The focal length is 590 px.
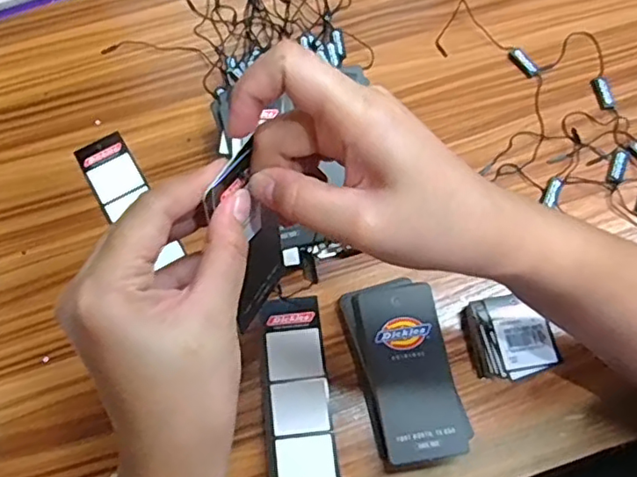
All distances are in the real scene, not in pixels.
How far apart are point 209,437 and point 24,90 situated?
1.230ft

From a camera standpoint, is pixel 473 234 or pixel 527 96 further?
pixel 527 96

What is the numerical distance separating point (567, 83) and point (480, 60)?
7.1cm

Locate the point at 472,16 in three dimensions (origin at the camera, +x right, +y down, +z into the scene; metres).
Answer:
(0.127, -0.183, 0.499)

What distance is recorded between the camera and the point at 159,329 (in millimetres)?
212

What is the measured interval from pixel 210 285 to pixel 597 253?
169mm

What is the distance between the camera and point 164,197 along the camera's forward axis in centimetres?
21.9

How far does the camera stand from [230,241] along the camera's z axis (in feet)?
0.766

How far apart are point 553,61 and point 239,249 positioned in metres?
0.369

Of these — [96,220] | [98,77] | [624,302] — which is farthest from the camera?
[98,77]

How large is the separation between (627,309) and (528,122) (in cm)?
22.3

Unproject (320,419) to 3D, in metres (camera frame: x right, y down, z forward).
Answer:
(0.001, 0.111, 0.362)

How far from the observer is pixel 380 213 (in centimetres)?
22.3

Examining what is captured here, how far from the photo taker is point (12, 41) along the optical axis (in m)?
0.487

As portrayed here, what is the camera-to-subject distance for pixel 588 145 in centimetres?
46.2

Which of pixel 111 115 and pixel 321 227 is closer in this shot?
pixel 321 227

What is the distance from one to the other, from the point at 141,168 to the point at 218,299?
0.827ft

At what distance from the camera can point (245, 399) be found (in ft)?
1.277

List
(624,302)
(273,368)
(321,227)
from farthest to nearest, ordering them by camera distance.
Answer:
(273,368) → (624,302) → (321,227)

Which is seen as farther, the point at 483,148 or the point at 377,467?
the point at 483,148

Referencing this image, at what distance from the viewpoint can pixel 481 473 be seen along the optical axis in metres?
0.376

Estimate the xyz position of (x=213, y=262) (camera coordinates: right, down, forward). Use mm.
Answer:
(-41, 9, 230)

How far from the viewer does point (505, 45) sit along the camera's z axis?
49.0 cm
